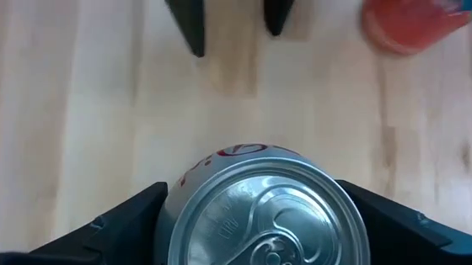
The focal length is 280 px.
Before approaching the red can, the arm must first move 11.1cm to the right and 7.2cm up.
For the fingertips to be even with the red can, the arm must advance 11.3cm.
